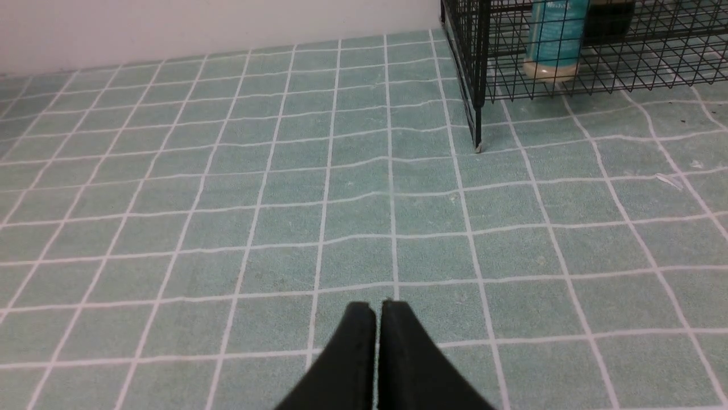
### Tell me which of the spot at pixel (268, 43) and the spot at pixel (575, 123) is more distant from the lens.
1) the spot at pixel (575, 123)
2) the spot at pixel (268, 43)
2) the spot at pixel (268, 43)

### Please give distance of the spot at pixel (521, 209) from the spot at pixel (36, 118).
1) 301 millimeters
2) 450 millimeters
2) 450 millimeters

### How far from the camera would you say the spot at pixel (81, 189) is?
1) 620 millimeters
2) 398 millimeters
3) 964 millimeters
2) 398 millimeters

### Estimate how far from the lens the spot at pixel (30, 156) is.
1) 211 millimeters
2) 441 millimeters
2) 441 millimeters

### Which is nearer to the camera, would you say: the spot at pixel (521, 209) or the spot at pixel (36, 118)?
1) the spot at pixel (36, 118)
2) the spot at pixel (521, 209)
2) the spot at pixel (521, 209)

